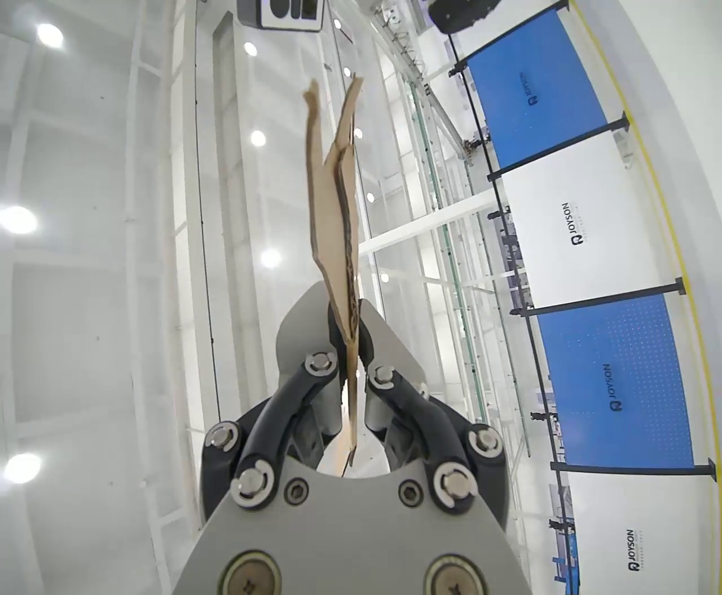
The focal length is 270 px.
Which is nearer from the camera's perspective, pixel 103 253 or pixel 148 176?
pixel 103 253

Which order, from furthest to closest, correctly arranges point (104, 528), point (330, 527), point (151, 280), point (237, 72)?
point (237, 72) > point (151, 280) > point (104, 528) > point (330, 527)

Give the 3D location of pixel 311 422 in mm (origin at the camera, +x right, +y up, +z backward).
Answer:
(-12, -36, -83)

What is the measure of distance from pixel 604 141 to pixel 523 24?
1.47 metres

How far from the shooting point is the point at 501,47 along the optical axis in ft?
8.31

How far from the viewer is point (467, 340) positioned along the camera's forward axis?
5.78 meters

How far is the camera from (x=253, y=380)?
163.48 inches

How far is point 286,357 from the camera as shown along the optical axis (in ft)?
0.32

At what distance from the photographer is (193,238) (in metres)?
3.96

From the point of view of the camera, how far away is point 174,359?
3.93 metres

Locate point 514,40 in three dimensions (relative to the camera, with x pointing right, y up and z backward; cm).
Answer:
(162.7, 264.9, -245.3)

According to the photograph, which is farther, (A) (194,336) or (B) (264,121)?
(B) (264,121)

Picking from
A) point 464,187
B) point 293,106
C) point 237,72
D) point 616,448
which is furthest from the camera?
point 464,187

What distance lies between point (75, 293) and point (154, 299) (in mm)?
897

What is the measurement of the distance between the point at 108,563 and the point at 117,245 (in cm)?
392.3

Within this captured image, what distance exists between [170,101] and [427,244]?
17.705 feet

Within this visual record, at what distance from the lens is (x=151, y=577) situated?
3042mm

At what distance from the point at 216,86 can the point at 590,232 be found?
608.3 centimetres

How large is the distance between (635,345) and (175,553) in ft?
18.72

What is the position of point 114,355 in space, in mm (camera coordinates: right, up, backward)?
(-3029, -642, -3309)

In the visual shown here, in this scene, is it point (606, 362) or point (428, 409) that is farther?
point (606, 362)

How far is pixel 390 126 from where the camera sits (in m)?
6.25

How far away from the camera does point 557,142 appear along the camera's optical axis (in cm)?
234.6
